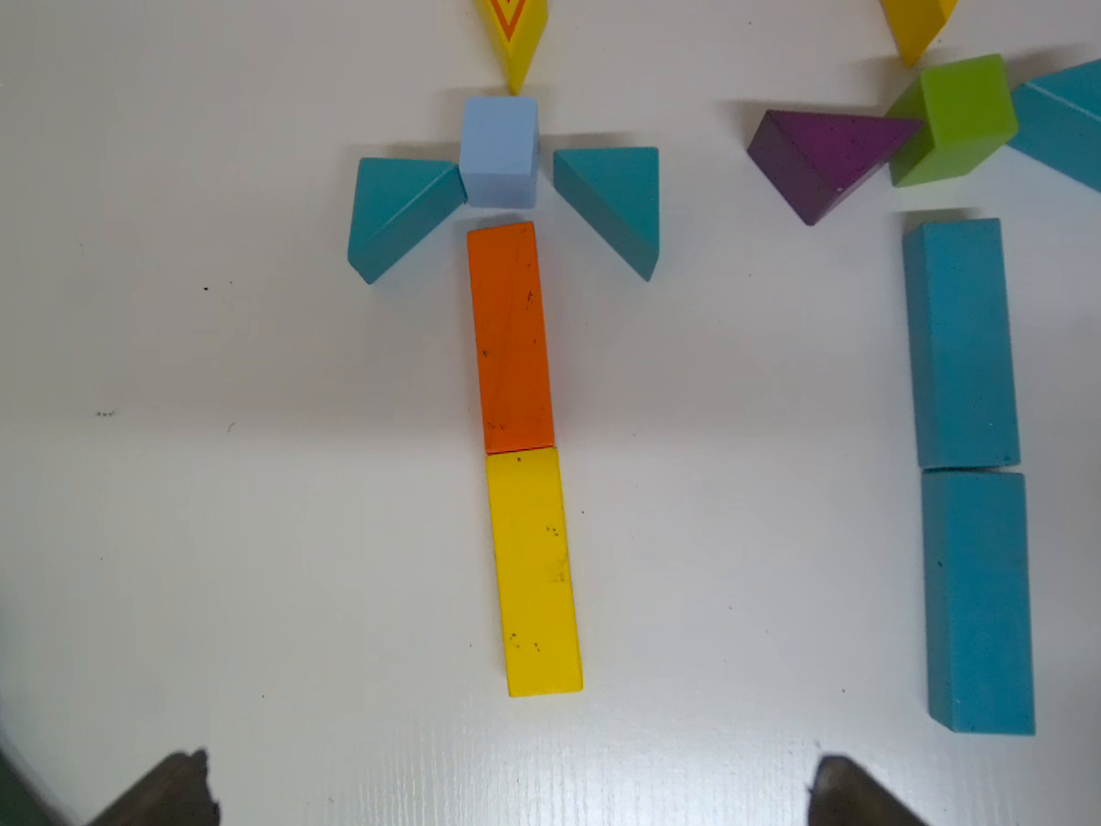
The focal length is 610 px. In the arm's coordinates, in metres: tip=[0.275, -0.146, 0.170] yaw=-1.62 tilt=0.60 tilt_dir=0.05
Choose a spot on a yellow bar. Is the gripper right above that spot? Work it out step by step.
Yellow bar: at (537, 609)
Where the gripper would land: (534, 629)
Offset right in the image ≈ 0.002 m
Offset up in the image ≈ 0.007 m
Image right, in the arm's axes = (cos(yaw), sin(yaw)) = (cos(-1.62), sin(-1.62)) = (-0.049, -0.999)
Image up, in the arm's axes = (-sin(yaw), cos(yaw)) = (0.999, -0.049)
Move = offset right × image right + offset up × image up = 0.002 × (-0.049, -0.999) + 0.007 × (0.999, -0.049) = (0.007, -0.002) m
Goal = tip + move = (0.275, -0.146) + (0.007, -0.002) = (0.282, -0.148) m
Length of the move = √(0.007² + (-0.002)²) = 0.007 m
Lined up (within 0.02 m)? 0.007 < 0.02, so yes
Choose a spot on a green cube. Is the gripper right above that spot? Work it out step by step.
Green cube: at (961, 100)
Where the gripper would land: (534, 629)
Offset right in the image ≈ 0.161 m
Offset up in the image ≈ 0.183 m
Image right, in the arm's axes = (cos(yaw), sin(yaw)) = (cos(-1.62), sin(-1.62)) = (-0.049, -0.999)
Image up, in the arm's axes = (-sin(yaw), cos(yaw)) = (0.999, -0.049)
Move = offset right × image right + offset up × image up = 0.161 × (-0.049, -0.999) + 0.183 × (0.999, -0.049) = (0.175, -0.170) m
Goal = tip + move = (0.275, -0.146) + (0.175, -0.170) = (0.450, -0.316) m
Length of the move = √(0.175² + (-0.170)²) = 0.244 m
Lined up (within 0.02 m)? 0.244 ≥ 0.02, so no
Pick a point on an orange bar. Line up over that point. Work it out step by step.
Orange bar: at (501, 248)
Where the gripper would land: (534, 629)
Offset right in the image ≈ -0.012 m
Offset up in the image ≈ 0.145 m
Image right, in the arm's axes = (cos(yaw), sin(yaw)) = (cos(-1.62), sin(-1.62)) = (-0.049, -0.999)
Image up, in the arm's axes = (-sin(yaw), cos(yaw)) = (0.999, -0.049)
Move = offset right × image right + offset up × image up = -0.012 × (-0.049, -0.999) + 0.145 × (0.999, -0.049) = (0.145, 0.005) m
Goal = tip + move = (0.275, -0.146) + (0.145, 0.005) = (0.420, -0.141) m
Length of the move = √(0.145² + 0.005²) = 0.145 m
Lined up before moving (within 0.02 m)? 0.145 ≥ 0.02, so no
